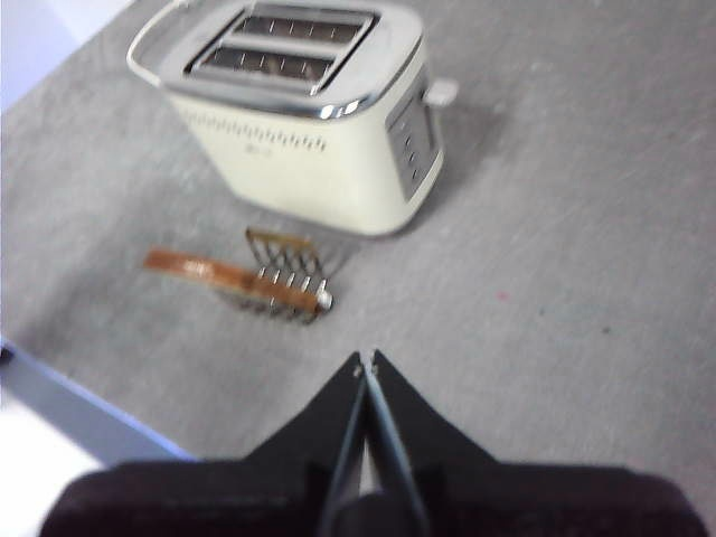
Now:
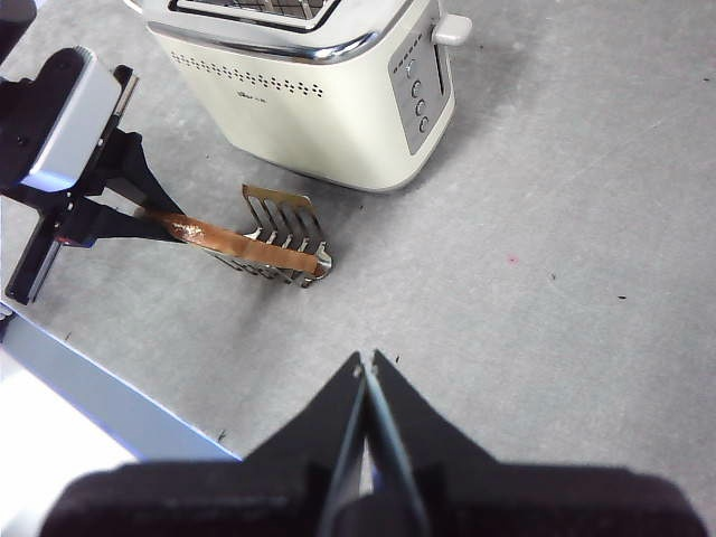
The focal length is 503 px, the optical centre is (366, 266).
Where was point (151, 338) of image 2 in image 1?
[153, 377]
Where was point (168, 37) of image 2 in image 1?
[182, 98]
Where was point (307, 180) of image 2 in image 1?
[306, 226]
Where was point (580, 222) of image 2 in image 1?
[563, 262]
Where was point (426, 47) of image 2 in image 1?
[417, 108]
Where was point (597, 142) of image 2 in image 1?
[575, 191]
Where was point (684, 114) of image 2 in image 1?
[652, 166]
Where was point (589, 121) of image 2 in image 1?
[566, 173]
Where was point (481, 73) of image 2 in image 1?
[467, 131]
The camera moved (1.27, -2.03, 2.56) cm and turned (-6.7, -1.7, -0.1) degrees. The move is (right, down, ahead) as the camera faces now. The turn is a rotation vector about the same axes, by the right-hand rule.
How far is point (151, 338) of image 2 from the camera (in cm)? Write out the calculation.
Same point in image 1: (153, 377)
Lens distortion: small
With the camera's turn undone = (153, 377) rotated by (6.7, 1.7, 0.1) degrees = (174, 315)
Disparity in x = 174 - 151 = 23 px
Pixels from centre = 174 - 366 = -192 px
Depth = (focal length * move right - pixels from centre * move ahead) / disparity = (503 * 1.27 - (-192) * 2.56) / 23 = (638.81 - (-491.52)) / 23 = 1130.33 / 23 = 49.1 cm
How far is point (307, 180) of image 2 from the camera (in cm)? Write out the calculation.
Same point in image 1: (306, 226)
Lens distortion: small
With the camera's turn undone = (306, 226) rotated by (6.7, 1.7, 0.1) degrees = (320, 166)
Disparity in y = 166 - 180 = -14 px
Pixels from centre = 166 - 266 = -100 px
Depth = (focal length * move down - pixels from centre * move ahead) / disparity = (503 * (-2.03) - (-100) * 2.56) / (-14) = (-1021.09 - (-256)) / (-14) = -765.09 / (-14) = 54.6 cm
